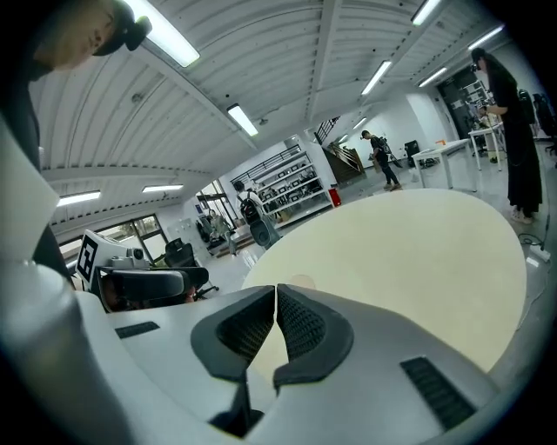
(1) Between the spot at pixel (x=263, y=127) and the spot at pixel (x=263, y=194), what's closest to the camera?
Solution: Out of the spot at pixel (x=263, y=127) and the spot at pixel (x=263, y=194), closest to the camera is the spot at pixel (x=263, y=127).
(2) Measure how much further back the spot at pixel (x=198, y=240) is relative to the spot at pixel (x=344, y=231). I need it in m.
Solution: The offset in depth of the spot at pixel (x=198, y=240) relative to the spot at pixel (x=344, y=231) is 3.97 m.
(3) Is the spot at pixel (x=238, y=147) farther from the camera than the spot at pixel (x=283, y=272)? (Y/N)
Solution: Y.
(4) What's the straight distance from the spot at pixel (x=263, y=127) over to the spot at pixel (x=238, y=147)? I need it in m.
Solution: The straight-line distance between the spot at pixel (x=263, y=127) and the spot at pixel (x=238, y=147) is 0.92 m.
(5) Given 2 m, is the spot at pixel (x=247, y=129) nearer the camera than that? (Y/N)
Solution: N.
(6) How far is the spot at pixel (x=283, y=272) from the spot at pixel (x=198, y=240)? I need it in m.
Solution: The 3D distance between the spot at pixel (x=283, y=272) and the spot at pixel (x=198, y=240) comes to 5.04 m.
